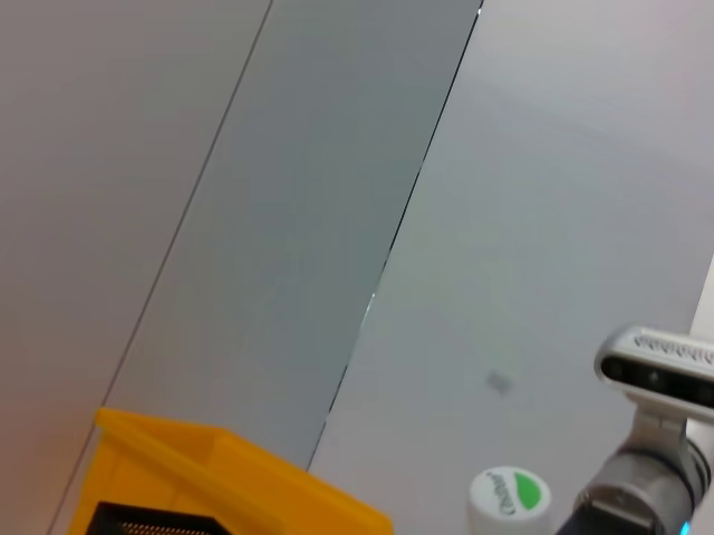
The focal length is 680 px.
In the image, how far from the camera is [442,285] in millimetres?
935

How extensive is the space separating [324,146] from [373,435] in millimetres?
396

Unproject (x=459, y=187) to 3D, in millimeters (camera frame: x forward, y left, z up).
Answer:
(962, -155, 118)

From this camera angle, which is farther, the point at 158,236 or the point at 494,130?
the point at 494,130

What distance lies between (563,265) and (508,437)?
239 mm

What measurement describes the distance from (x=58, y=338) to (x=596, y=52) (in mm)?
807

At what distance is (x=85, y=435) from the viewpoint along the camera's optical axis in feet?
1.816

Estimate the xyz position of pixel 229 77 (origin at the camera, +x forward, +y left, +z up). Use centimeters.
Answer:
(59.2, 10.4, 16.8)

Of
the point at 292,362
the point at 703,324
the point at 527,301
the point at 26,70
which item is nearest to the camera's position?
the point at 26,70

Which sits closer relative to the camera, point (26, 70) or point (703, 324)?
point (26, 70)

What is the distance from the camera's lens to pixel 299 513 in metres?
0.522

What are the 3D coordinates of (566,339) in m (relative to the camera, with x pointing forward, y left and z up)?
(0.890, -0.283, -0.089)

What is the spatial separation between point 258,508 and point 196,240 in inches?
11.12

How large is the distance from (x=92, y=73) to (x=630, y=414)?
2.380 ft

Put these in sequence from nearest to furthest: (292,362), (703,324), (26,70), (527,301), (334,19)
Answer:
(26,70)
(334,19)
(292,362)
(527,301)
(703,324)

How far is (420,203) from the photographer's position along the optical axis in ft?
3.174

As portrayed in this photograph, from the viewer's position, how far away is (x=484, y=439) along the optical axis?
88.1 centimetres

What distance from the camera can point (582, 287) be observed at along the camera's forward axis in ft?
2.955

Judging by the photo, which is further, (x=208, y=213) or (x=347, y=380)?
(x=347, y=380)

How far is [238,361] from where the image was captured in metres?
0.709

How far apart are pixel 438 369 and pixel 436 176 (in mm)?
275

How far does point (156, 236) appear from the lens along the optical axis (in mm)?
566

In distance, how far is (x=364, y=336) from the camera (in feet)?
3.082
